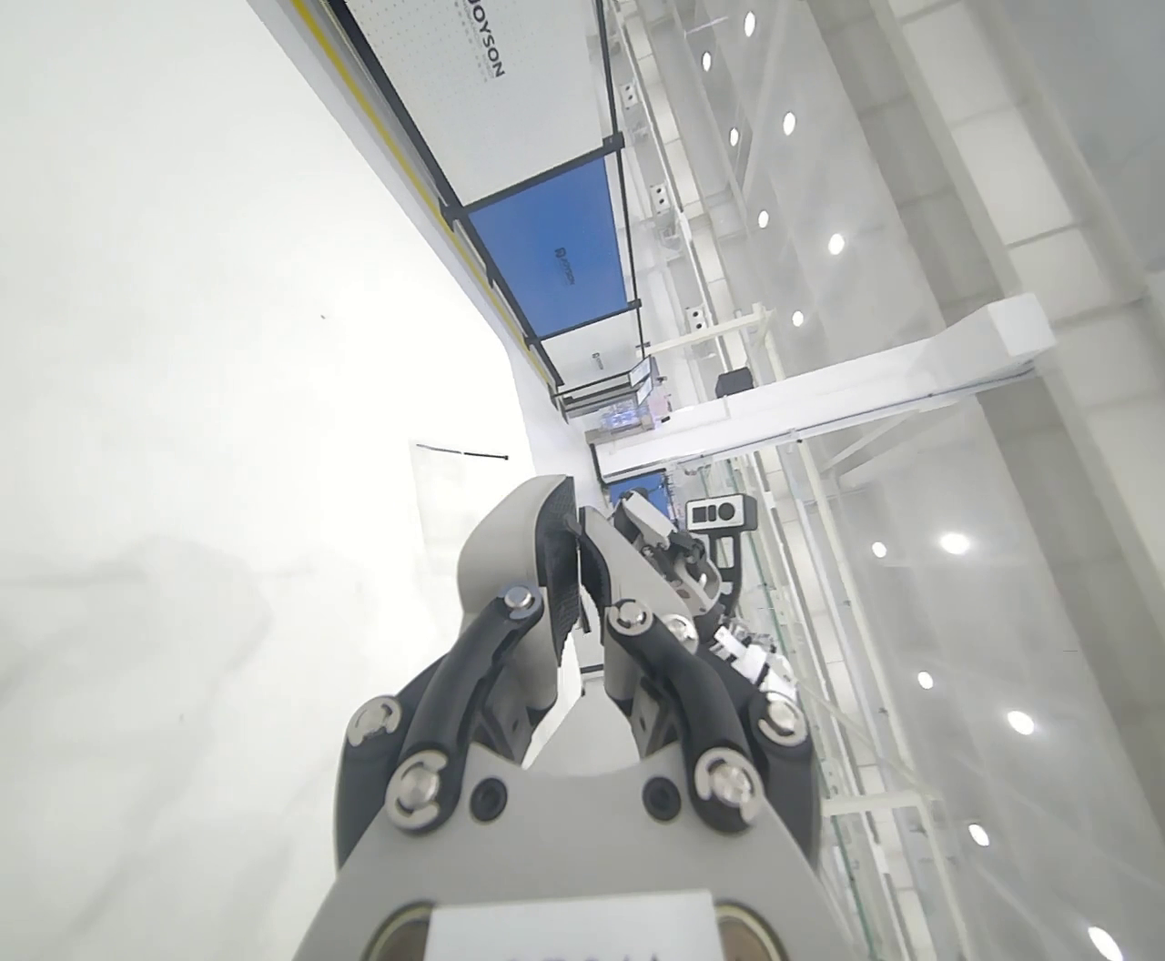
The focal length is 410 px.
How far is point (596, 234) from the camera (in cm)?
251.7
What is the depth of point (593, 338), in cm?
342.3
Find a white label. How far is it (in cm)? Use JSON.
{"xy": [637, 925], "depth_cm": 4.6}
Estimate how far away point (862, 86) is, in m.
2.856
